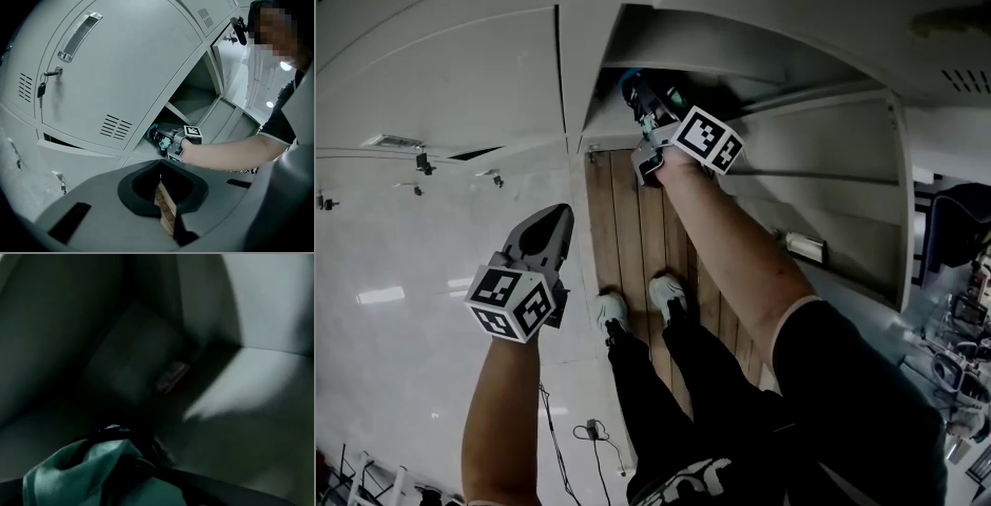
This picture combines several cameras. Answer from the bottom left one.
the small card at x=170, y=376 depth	11.9 inches
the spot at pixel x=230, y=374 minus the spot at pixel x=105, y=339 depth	-6.5 inches
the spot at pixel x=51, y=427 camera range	8.6 inches
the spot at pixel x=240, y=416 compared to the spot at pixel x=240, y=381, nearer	the spot at pixel x=240, y=416
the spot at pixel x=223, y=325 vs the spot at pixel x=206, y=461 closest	the spot at pixel x=206, y=461
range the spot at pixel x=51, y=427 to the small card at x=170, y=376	10.2 inches
